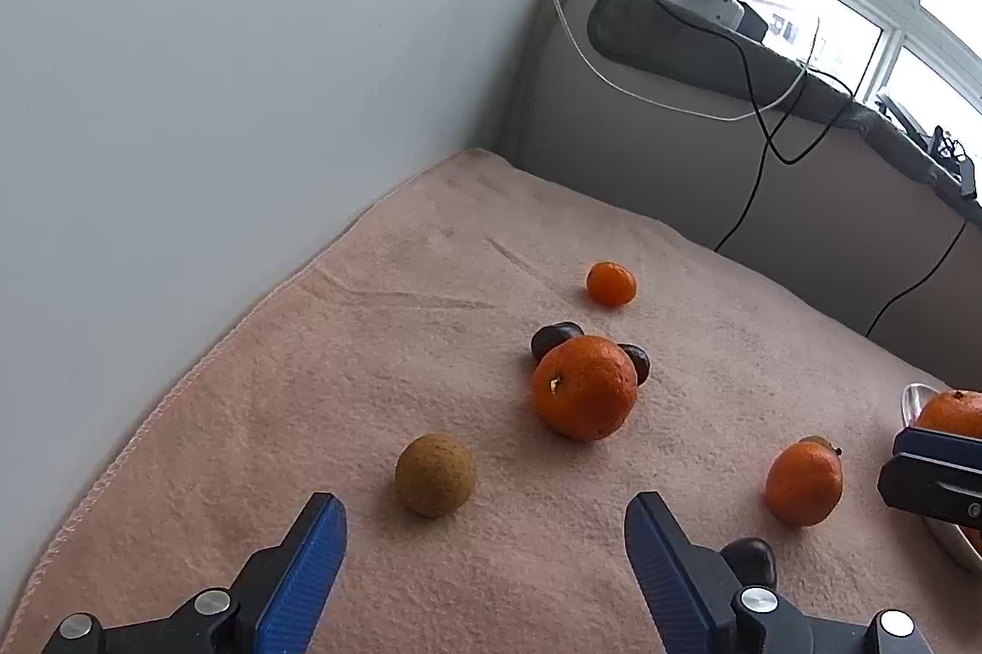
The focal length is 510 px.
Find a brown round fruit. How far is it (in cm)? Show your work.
Pixel: (434, 474)
Opposite edges: (435, 432), (435, 519)
Span in the image = 519 − 432 = 87 px
Physical span ≈ 2.7 cm
Distance from the camera = focal length × physical span / span in the image = 510 × 2.7 / 87 = 15.8 cm
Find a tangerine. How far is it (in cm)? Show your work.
Pixel: (585, 385)
Opposite edges: (561, 434), (608, 339)
Span in the image = √((608 − 561)² + (434 − 339)²) = 106 px
Physical span ≈ 4.1 cm
Distance from the camera = focal length × physical span / span in the image = 510 × 4.1 / 106 = 19.7 cm
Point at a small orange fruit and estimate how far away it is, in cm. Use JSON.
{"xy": [610, 282], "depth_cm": 27.4}
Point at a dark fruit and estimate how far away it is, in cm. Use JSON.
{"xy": [750, 555], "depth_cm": 15.0}
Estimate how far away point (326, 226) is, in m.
0.23
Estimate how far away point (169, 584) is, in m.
0.11
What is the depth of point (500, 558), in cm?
15.0
